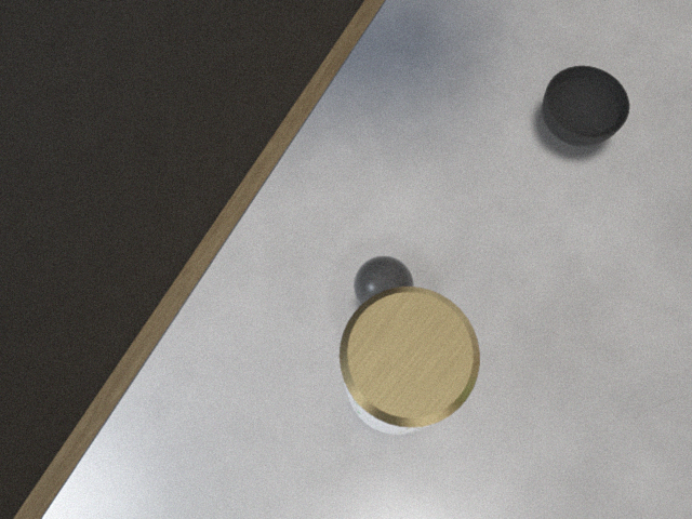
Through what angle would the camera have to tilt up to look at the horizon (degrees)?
72 deg
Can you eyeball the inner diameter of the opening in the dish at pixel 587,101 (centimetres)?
6 centimetres
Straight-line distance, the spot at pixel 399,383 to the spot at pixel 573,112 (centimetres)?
29 centimetres
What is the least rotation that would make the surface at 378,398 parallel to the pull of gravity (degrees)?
90 deg
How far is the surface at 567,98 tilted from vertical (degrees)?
90 deg
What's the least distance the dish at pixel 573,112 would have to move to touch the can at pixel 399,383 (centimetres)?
19 centimetres
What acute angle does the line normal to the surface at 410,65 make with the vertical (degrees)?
0 deg
